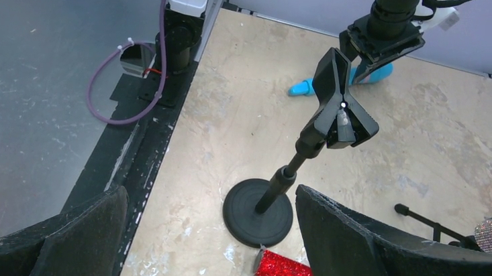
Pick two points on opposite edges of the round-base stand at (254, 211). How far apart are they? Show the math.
Actual size ≈ 10.8 cm
Edges: (228, 192), (285, 235)
Apparent size = √((285 − 228)² + (235 − 192)²) = 71 px
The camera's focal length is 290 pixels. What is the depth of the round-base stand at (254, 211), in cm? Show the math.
Depth = focal length × actual size ÷ apparent size = 290 × 10.8 ÷ 71 = 44.1 cm
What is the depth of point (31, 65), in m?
0.539
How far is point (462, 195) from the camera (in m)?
0.518
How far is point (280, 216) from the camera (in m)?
0.450
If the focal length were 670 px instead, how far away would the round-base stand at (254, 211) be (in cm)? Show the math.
Depth = focal length × actual size ÷ apparent size = 670 × 10.8 ÷ 71 = 101.9 cm
